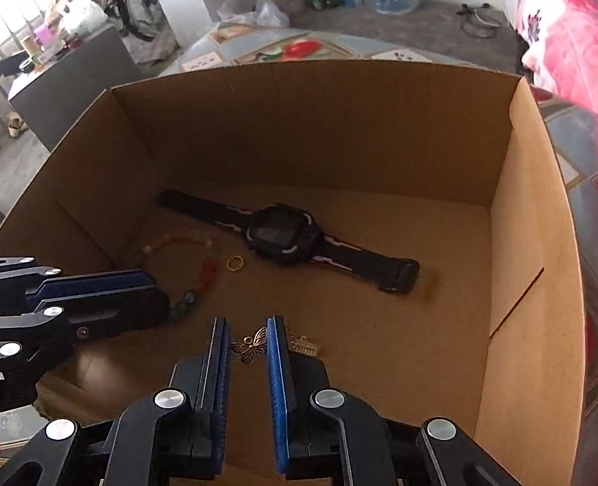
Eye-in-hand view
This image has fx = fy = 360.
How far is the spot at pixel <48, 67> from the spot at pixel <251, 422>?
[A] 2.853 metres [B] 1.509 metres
[B]
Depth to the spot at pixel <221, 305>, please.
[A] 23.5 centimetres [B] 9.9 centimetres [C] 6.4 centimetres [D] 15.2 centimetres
[A]
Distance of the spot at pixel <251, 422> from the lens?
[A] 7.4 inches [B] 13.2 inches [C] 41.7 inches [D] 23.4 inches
[A]
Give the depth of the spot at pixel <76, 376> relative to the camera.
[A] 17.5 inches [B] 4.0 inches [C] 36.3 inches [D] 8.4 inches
[D]
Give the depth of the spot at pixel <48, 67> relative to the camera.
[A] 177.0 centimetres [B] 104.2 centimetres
[B]
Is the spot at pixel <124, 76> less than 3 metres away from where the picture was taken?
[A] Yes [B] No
[A]
